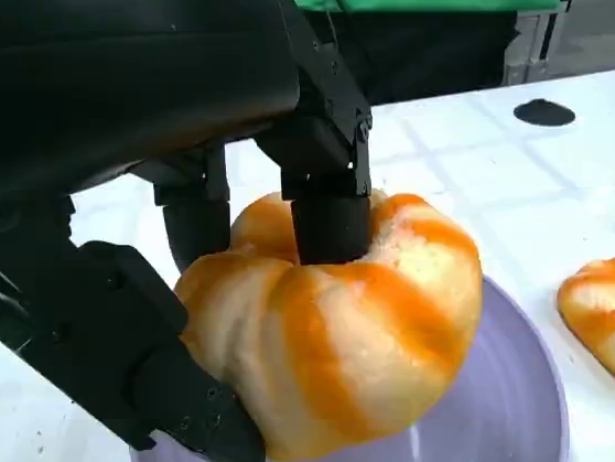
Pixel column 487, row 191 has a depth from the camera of 0.35 metres.
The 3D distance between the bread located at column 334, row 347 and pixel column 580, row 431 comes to 0.17 metres.
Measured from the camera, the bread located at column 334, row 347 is 0.10 metres away.
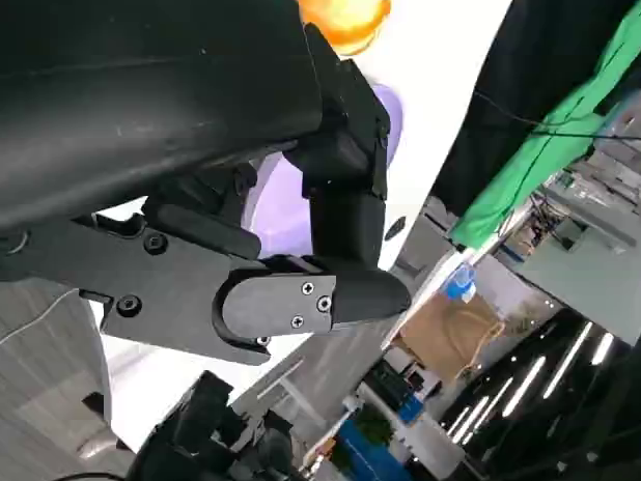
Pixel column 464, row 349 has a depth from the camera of 1.31 metres.
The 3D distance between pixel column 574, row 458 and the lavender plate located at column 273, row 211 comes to 4.31 metres.
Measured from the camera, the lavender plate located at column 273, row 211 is 0.38 metres away.
